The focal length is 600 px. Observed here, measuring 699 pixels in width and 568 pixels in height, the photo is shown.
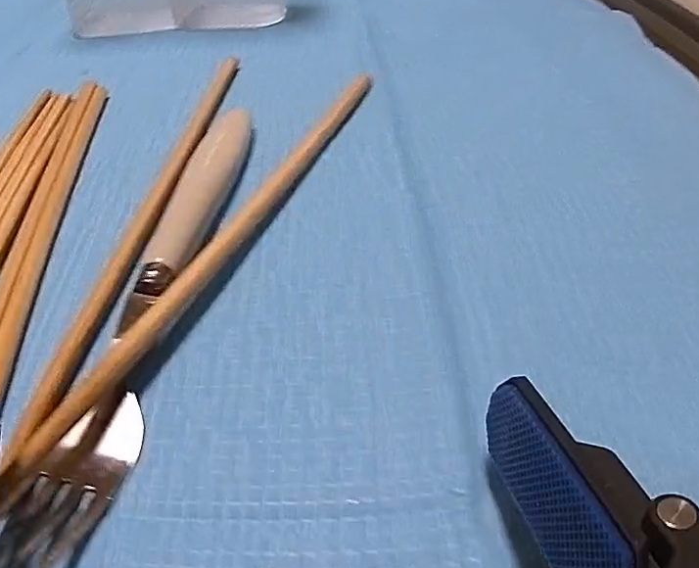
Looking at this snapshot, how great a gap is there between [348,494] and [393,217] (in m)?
0.096

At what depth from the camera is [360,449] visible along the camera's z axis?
13.1cm

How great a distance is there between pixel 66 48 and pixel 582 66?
0.305 m

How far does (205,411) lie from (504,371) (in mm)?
74

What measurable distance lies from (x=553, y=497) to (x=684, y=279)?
0.112 meters

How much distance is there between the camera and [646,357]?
0.149 meters

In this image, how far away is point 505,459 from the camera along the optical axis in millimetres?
114

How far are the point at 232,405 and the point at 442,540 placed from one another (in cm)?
5.8

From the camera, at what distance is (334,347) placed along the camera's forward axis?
0.153 metres

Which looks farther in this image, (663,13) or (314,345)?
(663,13)

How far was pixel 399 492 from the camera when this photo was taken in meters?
0.123

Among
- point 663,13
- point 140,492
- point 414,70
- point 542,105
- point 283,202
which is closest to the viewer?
point 140,492

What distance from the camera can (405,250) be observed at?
180mm

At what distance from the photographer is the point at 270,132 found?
0.233 metres

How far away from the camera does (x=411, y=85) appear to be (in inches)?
10.38

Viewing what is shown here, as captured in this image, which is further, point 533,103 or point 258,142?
point 533,103

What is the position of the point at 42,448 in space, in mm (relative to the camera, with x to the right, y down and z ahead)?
(-69, 40, 123)

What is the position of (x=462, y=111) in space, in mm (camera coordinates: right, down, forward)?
(50, -72, 247)

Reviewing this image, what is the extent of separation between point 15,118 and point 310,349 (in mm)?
204

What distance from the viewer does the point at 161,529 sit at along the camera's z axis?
114 mm

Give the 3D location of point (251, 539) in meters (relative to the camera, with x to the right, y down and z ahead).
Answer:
(-0.018, 0.052, 0.114)

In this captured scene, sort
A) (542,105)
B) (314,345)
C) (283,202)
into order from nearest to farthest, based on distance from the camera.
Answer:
(314,345) < (283,202) < (542,105)

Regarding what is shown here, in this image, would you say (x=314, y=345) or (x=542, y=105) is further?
(x=542, y=105)
